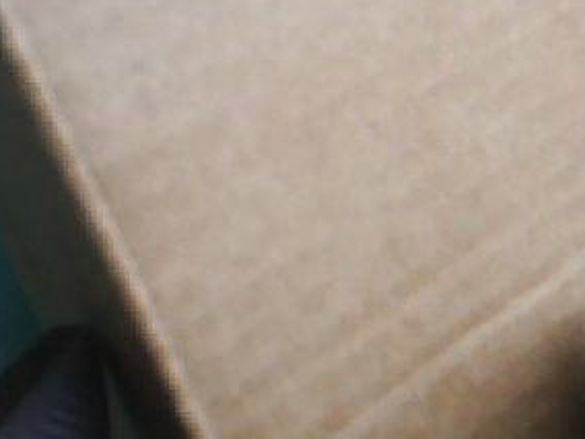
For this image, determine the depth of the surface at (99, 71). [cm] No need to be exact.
9cm
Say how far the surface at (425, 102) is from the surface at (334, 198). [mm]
16mm
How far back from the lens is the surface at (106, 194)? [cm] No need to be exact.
10cm
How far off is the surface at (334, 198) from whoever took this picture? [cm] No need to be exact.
11cm
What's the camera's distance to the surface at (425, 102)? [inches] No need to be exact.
4in
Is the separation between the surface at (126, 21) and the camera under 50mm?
No
